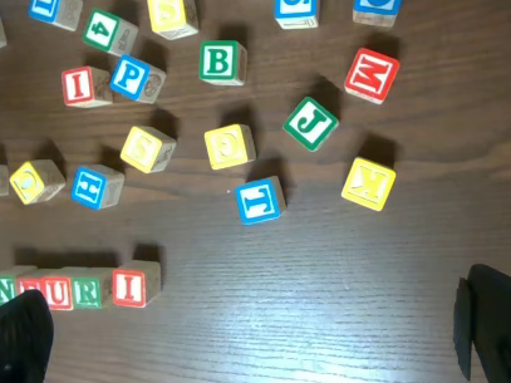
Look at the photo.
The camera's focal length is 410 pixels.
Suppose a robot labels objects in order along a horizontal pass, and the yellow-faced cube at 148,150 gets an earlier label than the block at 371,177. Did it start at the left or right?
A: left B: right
A

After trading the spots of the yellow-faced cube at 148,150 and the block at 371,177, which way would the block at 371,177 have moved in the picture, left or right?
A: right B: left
B

